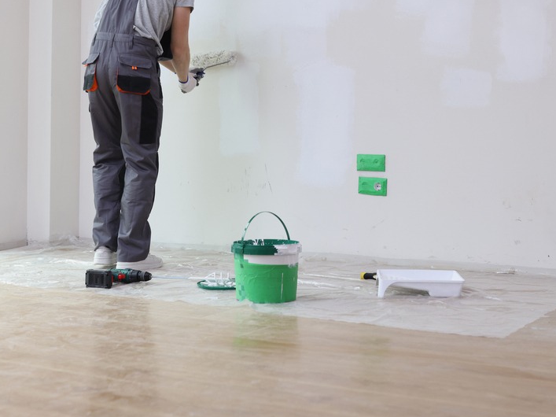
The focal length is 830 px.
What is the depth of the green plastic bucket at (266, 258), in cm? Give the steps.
Endpoints: (268, 211), (268, 303)
Actual size ≈ 29.7 cm
Apparent size = 303 − 211 = 92 px
Depth = focal length × actual size ÷ apparent size = 830 × 29.7 ÷ 92 = 267.9 cm
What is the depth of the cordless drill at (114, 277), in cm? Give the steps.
Endpoints: (85, 279), (152, 277)
Actual size ≈ 24.7 cm
Apparent size = √((152 − 85)² + (279 − 277)²) = 67 px
Depth = focal length × actual size ÷ apparent size = 830 × 24.7 ÷ 67 = 306.0 cm
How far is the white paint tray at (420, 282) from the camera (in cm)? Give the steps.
Endpoints: (377, 282), (463, 282)
Actual size ≈ 29.4 cm
Apparent size = 463 − 377 = 86 px
Depth = focal length × actual size ÷ apparent size = 830 × 29.4 ÷ 86 = 283.7 cm
